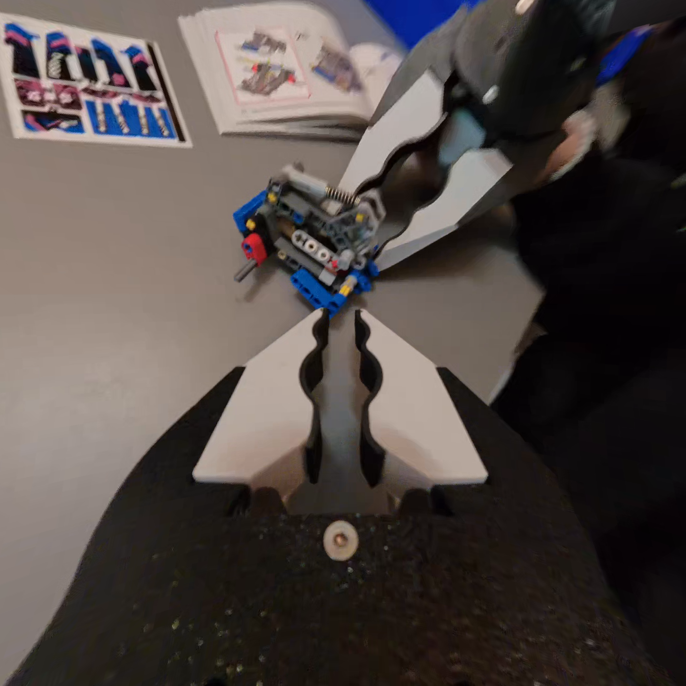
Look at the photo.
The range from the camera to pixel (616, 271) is 24 cm.
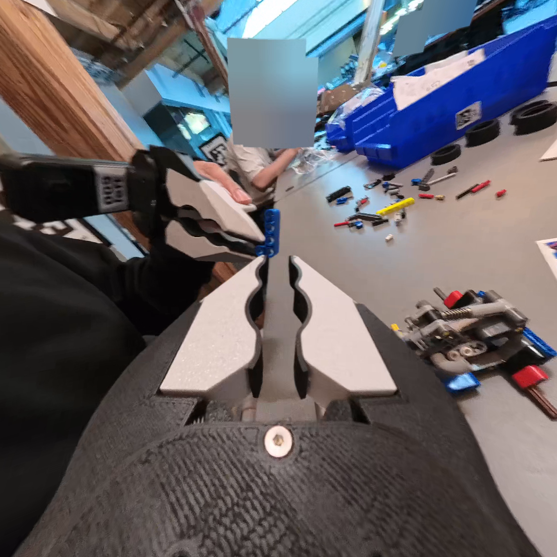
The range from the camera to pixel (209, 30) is 386 cm.
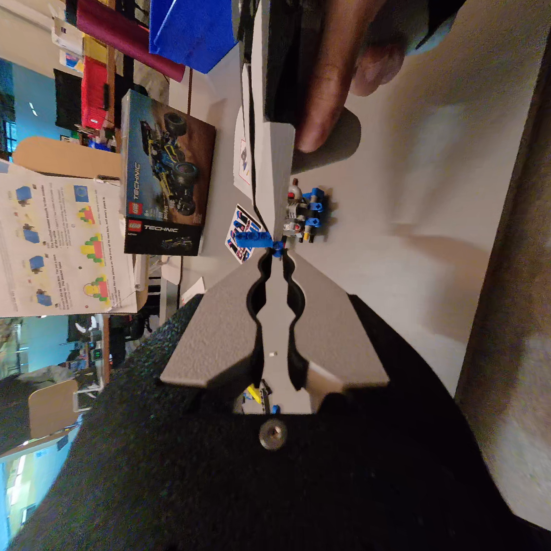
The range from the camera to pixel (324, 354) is 7 cm.
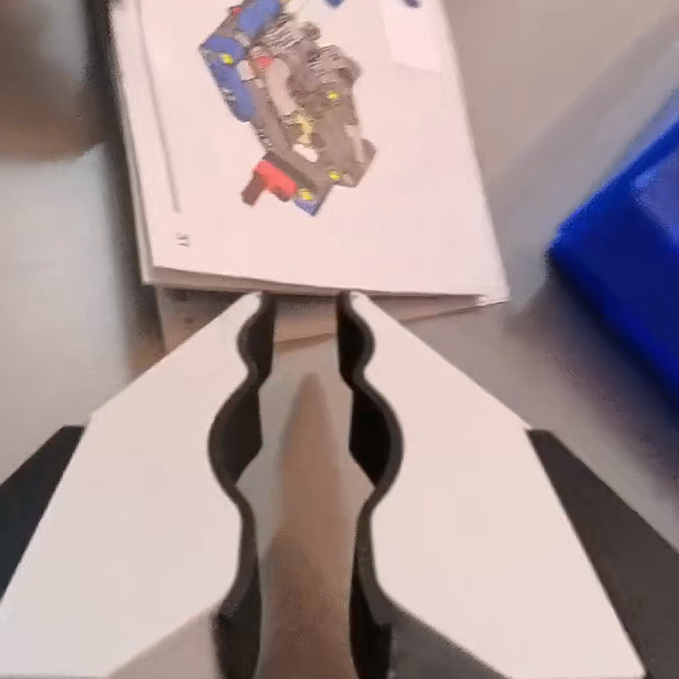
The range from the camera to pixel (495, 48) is 24 cm.
